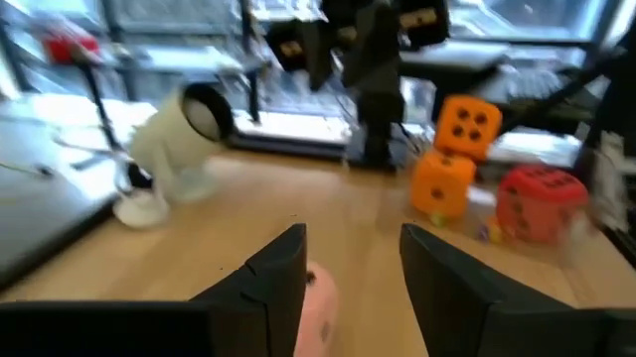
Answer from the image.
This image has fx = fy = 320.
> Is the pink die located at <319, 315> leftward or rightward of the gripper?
Left for the pink die located at <319, 315>.
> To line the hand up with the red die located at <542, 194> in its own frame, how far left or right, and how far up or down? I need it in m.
It's 0.278 metres right and 0.103 metres down in the gripper's frame.
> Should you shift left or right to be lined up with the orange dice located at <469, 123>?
Looks like right.
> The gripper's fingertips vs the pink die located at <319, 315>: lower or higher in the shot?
In the shot, the gripper's fingertips appear higher than the pink die located at <319, 315>.
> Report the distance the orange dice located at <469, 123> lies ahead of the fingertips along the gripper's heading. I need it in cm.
Roughly 39.3 centimetres ahead of the tips.
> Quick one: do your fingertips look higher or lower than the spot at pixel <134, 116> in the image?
In the image, the fingertips appear lower than the spot at pixel <134, 116>.
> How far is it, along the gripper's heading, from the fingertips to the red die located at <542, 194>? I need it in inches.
Around 11.4 inches forward.
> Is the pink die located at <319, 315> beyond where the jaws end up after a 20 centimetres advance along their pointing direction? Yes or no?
no
